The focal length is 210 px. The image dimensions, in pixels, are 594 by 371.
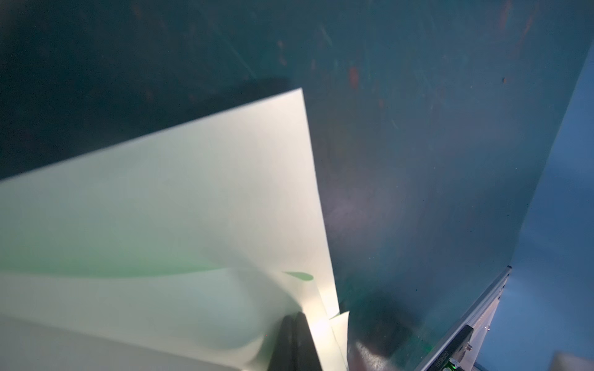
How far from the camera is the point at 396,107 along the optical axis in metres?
0.095

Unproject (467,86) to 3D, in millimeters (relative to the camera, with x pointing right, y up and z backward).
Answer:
(104, 61, -124)

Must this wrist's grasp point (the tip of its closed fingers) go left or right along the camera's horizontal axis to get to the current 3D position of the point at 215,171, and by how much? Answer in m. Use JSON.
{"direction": "left", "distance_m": 0.021}

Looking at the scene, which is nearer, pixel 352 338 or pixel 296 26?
pixel 296 26

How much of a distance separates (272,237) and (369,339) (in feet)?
0.415

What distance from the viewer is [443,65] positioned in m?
0.105

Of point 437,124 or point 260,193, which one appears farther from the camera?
point 437,124

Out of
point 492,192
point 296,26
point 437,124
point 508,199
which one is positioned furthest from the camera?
point 508,199

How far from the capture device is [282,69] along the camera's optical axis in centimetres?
6.2

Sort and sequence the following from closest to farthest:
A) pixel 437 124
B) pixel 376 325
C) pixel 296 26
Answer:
pixel 296 26 → pixel 437 124 → pixel 376 325

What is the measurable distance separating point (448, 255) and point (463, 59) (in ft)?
0.502

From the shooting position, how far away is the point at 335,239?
97 mm

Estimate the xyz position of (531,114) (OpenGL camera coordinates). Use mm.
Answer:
(238, 77, -208)

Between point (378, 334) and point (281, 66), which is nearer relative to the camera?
point (281, 66)

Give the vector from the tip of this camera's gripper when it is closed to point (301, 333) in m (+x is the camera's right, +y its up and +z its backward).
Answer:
(0.004, 0.003, 0.016)

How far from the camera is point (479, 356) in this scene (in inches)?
20.55

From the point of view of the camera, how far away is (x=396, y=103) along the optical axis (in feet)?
0.308

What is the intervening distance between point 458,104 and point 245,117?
0.438 feet

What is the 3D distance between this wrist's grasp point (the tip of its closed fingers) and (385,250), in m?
0.067

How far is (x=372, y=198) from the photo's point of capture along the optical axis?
104 mm

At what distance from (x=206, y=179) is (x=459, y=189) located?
0.607 feet

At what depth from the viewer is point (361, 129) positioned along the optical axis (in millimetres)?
87

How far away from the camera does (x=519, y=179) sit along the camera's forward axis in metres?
0.261

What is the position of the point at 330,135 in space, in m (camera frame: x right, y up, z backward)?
(0.014, 0.021, -0.079)

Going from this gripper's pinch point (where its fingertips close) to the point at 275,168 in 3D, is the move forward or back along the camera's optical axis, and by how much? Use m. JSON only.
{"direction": "back", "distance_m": 0.024}

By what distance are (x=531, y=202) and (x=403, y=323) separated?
1.214 ft

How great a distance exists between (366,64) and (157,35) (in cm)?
6.8
